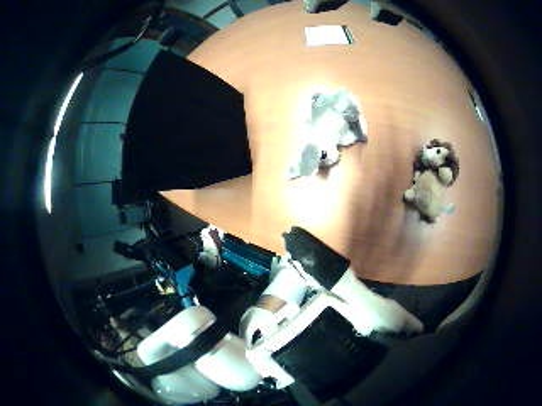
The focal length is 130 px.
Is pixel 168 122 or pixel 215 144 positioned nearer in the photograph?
pixel 168 122

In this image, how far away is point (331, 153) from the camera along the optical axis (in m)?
0.200

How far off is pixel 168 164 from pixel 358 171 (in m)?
0.334

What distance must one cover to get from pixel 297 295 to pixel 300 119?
41.5 centimetres

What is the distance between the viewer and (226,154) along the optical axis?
0.838 ft

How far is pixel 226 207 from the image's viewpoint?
1.326 feet

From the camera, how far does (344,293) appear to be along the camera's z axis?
0.382 feet

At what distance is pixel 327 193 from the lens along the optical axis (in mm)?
252

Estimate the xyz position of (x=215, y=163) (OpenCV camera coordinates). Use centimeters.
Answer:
(-10.4, -7.1, 23.3)

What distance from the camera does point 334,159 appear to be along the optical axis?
0.208m

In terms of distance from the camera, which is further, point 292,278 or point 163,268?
point 163,268

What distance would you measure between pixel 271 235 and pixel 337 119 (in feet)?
0.971

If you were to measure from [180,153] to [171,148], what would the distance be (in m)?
0.016

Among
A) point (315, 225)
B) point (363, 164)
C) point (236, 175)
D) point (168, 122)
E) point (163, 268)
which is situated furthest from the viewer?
point (163, 268)

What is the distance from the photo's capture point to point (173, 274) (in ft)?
1.784

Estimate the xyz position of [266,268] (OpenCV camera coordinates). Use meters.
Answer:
(-0.007, 0.233, 0.394)

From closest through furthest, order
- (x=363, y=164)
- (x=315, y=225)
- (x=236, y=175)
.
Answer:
(x=363, y=164), (x=315, y=225), (x=236, y=175)

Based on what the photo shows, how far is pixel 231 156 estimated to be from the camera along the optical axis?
269 mm

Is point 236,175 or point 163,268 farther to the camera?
point 163,268

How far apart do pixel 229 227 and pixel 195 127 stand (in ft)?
1.021

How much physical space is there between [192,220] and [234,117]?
2.210 meters

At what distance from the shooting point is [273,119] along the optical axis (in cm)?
29.5

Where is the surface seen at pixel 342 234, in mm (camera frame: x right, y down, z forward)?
(159, 76, 241)
